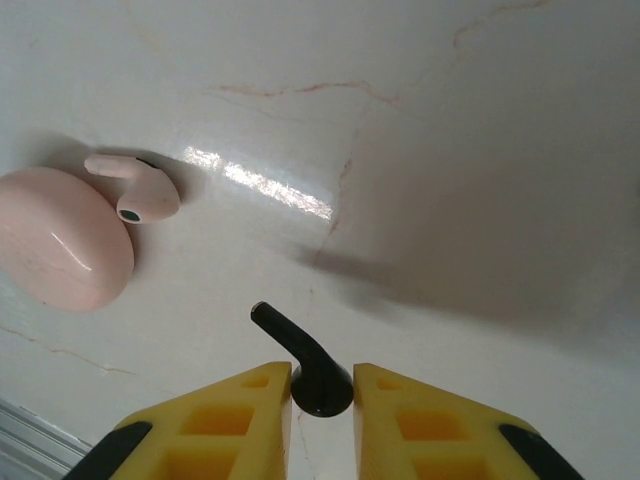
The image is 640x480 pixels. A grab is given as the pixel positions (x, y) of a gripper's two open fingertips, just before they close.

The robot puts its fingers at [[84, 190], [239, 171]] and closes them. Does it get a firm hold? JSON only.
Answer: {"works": false, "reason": "blocked"}

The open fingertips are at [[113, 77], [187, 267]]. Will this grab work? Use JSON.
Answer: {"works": true}

